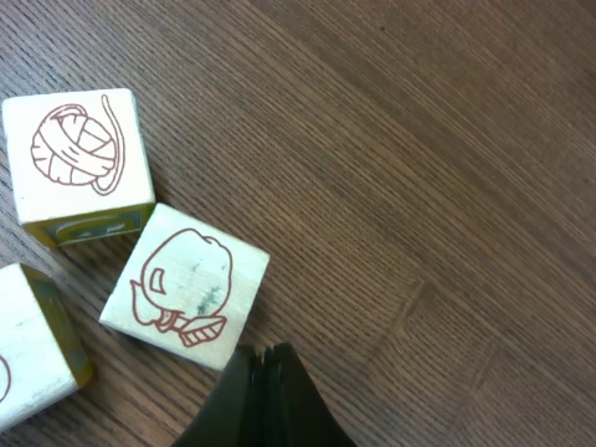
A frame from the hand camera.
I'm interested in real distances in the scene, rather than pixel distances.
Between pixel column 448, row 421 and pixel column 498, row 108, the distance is 0.128 m.
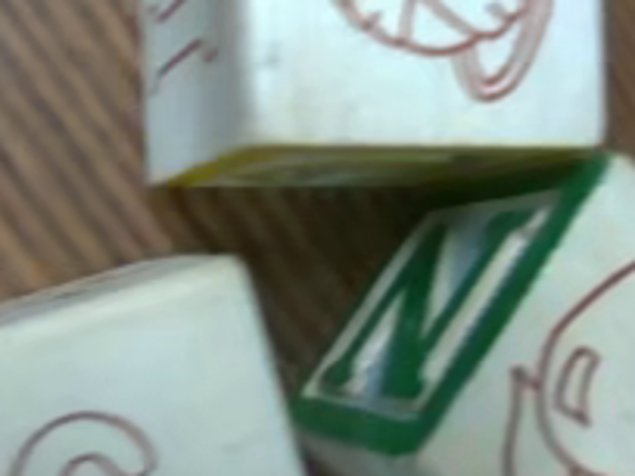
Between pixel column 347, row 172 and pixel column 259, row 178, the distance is 0.008 m.
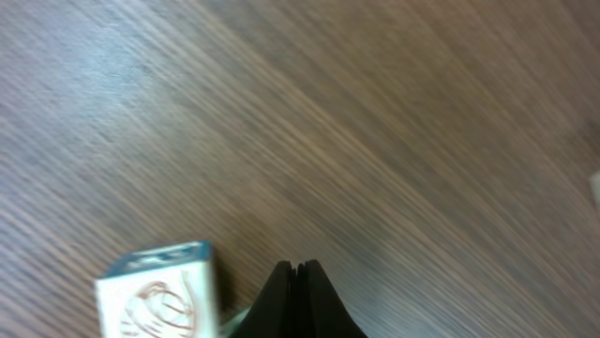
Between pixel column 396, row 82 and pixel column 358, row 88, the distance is 0.019 m.
